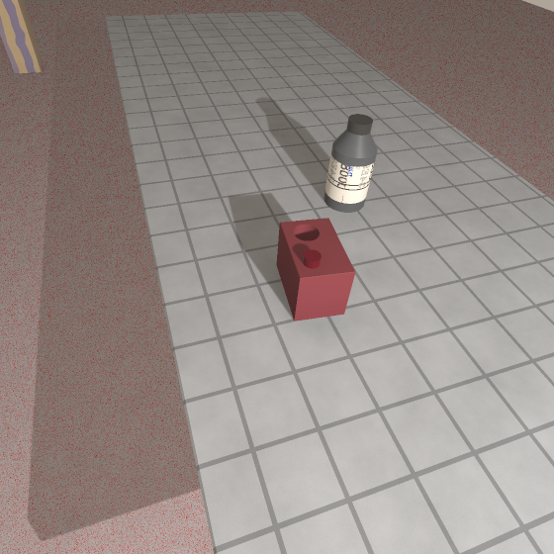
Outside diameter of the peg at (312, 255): 1.7 centimeters
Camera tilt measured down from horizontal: 45 deg
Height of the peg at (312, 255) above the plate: 0.9 centimeters
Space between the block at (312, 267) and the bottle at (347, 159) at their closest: 10.4 centimeters
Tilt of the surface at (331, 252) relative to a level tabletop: 0 deg
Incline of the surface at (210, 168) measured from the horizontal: 0 deg
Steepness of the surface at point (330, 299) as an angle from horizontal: 90 deg
